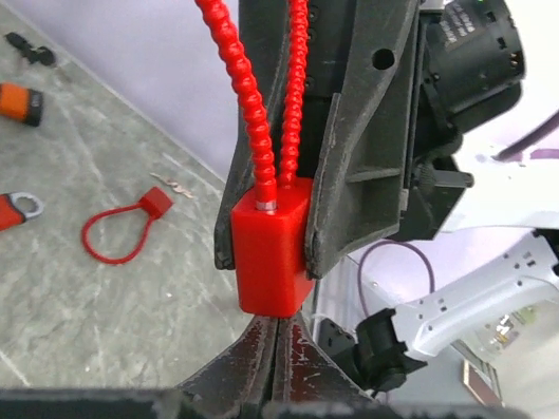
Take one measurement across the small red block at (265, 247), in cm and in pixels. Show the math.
Real size ~ 1.8 cm
Edges: (234, 248), (304, 247)
Size in the image = sqrt((304 - 234)**2 + (248 - 247)**2) = 70 px
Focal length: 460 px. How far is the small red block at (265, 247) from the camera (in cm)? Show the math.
Depth = focal length * real size / size in the image = 460 * 1.8 / 70 = 11.8 cm
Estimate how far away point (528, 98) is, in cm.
65.1
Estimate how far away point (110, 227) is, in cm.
52.5
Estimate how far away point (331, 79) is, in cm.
15.8
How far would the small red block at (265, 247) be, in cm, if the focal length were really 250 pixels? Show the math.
Depth = focal length * real size / size in the image = 250 * 1.8 / 70 = 6.4 cm
